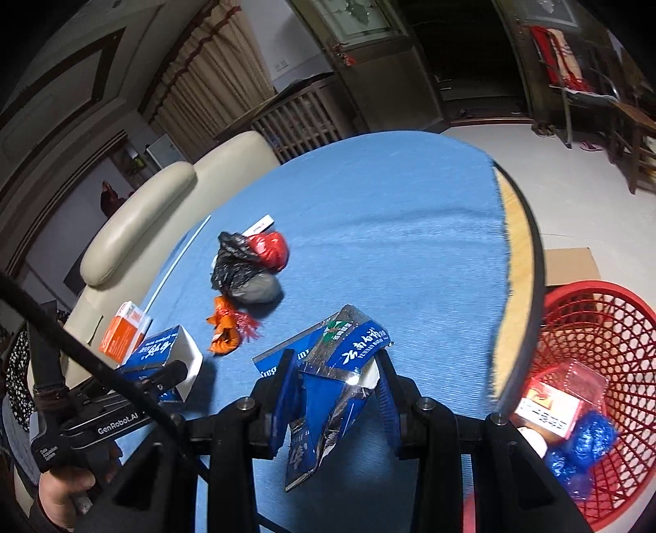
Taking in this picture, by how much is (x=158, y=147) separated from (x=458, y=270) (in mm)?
4940

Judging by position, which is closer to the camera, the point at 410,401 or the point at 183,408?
the point at 410,401

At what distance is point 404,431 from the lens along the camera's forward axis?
2.58 inches

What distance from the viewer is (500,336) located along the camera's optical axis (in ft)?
0.458

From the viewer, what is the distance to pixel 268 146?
0.957 m

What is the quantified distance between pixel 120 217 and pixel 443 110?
8.239 ft

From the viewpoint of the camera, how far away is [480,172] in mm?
258

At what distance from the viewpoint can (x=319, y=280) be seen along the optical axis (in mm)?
267

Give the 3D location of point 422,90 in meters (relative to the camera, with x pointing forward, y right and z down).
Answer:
(1.547, 0.767, -1.689)

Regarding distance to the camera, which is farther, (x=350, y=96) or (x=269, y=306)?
(x=350, y=96)

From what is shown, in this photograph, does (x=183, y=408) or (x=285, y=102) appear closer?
(x=183, y=408)

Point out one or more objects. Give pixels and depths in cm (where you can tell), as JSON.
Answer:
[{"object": "orange box", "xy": [121, 336], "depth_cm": 37.7}, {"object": "red mesh basket", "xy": [606, 319]}, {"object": "crumpled blue carton", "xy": [335, 376], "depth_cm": 11.0}, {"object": "black bag", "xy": [242, 266], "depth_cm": 26.3}]

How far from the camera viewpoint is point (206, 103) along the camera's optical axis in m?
2.505

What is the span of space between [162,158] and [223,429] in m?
4.917

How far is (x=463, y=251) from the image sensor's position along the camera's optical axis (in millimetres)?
199

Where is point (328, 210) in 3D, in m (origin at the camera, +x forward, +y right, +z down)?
(0.361, -0.005, -0.115)

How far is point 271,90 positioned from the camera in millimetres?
2193

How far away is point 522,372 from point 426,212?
19.4 cm
